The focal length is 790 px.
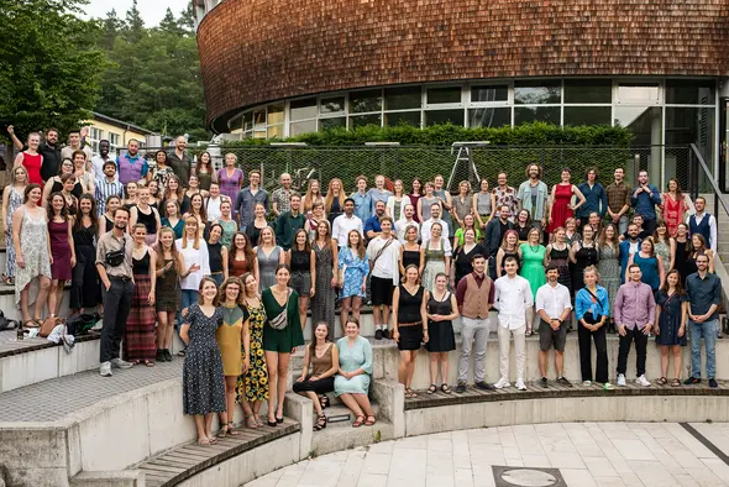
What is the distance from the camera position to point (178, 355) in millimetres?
10324

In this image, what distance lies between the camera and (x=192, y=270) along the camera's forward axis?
1008 centimetres

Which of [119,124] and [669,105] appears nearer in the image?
[669,105]

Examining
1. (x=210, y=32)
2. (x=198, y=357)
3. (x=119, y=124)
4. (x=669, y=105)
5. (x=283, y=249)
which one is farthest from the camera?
(x=119, y=124)

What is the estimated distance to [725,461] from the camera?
31.7ft

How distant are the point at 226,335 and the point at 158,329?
6.40 ft

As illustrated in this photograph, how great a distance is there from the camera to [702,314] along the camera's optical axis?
11.6 metres

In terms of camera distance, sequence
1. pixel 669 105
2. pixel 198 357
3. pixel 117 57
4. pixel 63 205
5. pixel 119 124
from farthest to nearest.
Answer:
1. pixel 117 57
2. pixel 119 124
3. pixel 669 105
4. pixel 63 205
5. pixel 198 357

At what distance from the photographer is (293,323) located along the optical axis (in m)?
9.45

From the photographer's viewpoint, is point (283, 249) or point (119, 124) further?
point (119, 124)

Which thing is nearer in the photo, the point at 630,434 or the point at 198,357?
the point at 198,357

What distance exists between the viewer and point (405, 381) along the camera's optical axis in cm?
1106

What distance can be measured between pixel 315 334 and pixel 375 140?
32.6ft

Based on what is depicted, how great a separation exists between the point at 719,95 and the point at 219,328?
53.8 feet

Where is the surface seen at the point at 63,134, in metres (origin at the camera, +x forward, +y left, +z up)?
(26.83, 10.25, 3.73)

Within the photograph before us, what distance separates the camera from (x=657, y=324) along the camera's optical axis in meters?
11.8

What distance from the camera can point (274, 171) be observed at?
16.6m

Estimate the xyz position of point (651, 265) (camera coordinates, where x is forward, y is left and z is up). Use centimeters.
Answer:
(1192, -434, -33)

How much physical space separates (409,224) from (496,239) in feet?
4.89

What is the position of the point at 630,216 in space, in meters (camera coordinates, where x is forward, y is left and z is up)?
(14.48, -4.89, 0.49)

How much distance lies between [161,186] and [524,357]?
20.2ft

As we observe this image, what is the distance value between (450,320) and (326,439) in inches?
98.0

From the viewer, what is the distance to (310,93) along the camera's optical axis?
22.4 m
